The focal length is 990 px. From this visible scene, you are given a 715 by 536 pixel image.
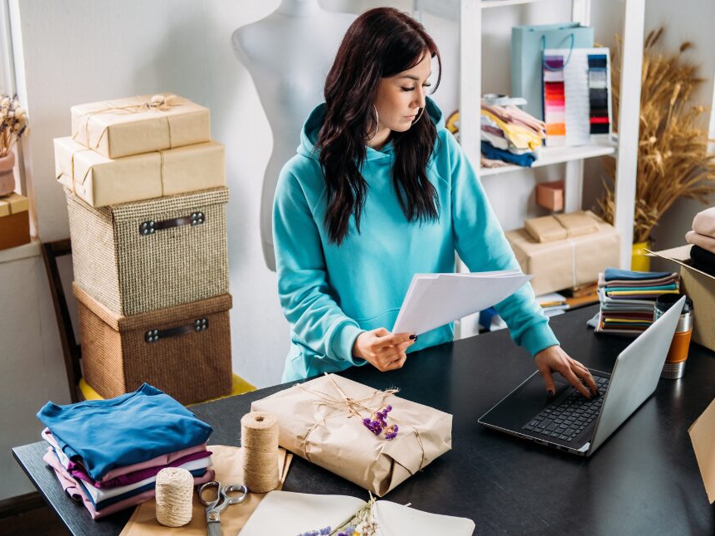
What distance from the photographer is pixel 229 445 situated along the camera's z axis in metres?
1.79

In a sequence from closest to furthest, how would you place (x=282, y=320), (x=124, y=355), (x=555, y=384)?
(x=555, y=384) → (x=124, y=355) → (x=282, y=320)

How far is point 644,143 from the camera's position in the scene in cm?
384

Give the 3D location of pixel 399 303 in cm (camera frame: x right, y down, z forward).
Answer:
(10, 8, 228)

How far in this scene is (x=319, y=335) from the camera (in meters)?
2.10

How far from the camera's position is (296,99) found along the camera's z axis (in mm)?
2984

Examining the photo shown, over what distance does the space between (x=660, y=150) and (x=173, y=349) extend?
2118 millimetres

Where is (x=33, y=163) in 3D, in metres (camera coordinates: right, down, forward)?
(-0.96, -0.31, 2.95)

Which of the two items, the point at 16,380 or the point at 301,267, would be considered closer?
the point at 301,267

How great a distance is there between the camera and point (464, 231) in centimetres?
228

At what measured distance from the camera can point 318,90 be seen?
9.89ft

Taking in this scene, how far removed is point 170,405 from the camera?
1724 millimetres

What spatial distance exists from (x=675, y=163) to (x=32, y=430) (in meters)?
2.57

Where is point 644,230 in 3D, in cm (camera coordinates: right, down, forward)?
(115, -15, 399)

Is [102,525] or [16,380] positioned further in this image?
[16,380]

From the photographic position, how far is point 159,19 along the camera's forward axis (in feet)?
9.99

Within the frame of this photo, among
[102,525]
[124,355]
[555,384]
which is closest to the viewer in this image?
[102,525]

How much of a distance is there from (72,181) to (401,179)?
3.31 feet

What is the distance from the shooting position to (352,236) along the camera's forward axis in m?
2.18

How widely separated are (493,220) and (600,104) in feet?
5.34

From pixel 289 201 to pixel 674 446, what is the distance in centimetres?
93

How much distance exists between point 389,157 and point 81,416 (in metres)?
0.90

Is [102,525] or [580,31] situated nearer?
[102,525]
